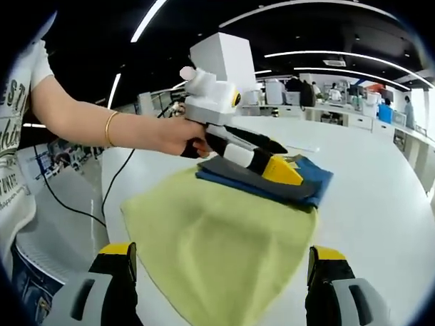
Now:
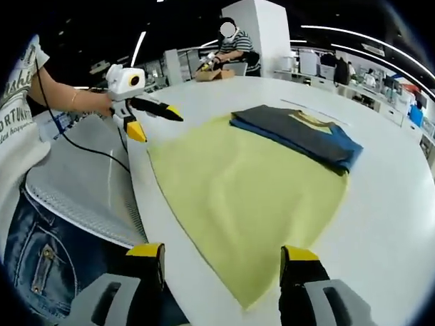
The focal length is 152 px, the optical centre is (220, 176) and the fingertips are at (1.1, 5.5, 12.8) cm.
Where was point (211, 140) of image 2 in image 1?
[178, 196]
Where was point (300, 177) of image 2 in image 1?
[265, 226]
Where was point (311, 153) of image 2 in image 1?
[276, 195]
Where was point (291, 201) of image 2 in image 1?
[257, 251]
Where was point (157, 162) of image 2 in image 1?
[130, 220]
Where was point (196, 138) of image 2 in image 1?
[164, 194]
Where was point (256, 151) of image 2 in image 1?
[221, 202]
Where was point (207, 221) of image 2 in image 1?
[176, 278]
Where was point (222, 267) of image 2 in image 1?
[195, 318]
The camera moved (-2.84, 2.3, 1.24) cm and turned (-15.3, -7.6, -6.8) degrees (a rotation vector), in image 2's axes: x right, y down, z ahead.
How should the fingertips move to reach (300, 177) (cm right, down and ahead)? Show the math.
In image 1: (265, 226)
Lens distortion: too large to triangulate
Estimated depth ~ 19.9 cm
Right of the camera ~ 11.7 cm
Down from the camera ~ 0.2 cm
Offset = (right, down, depth) - fingertips = (11.7, 0.2, 19.9) - (1.1, 5.5, 12.8) = (10.6, -5.3, 7.1) cm
Between the fingers? no
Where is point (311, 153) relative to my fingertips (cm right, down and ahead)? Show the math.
In image 1: (276, 195)
Lens distortion: too large to triangulate
Estimated depth ~ 24.0 cm
Right of the camera ~ 16.7 cm
Down from the camera ~ -4.3 cm
Offset = (right, down, depth) - fingertips = (16.7, -4.3, 24.0) - (1.1, 5.5, 12.8) = (15.6, -9.8, 11.2) cm
Between the fingers? no
